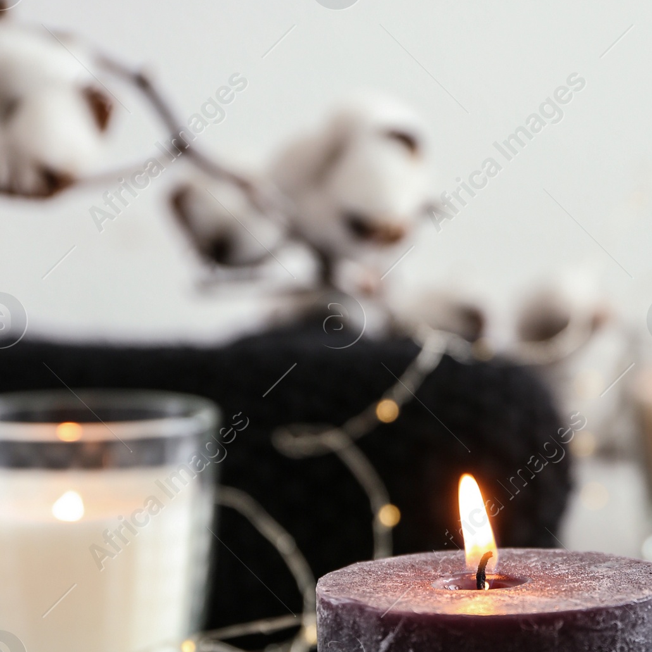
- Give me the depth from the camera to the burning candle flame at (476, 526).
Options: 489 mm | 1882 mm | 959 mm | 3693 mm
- 489 mm
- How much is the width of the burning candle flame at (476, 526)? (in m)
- 0.006 m
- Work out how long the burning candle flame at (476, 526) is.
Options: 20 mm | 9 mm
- 20 mm
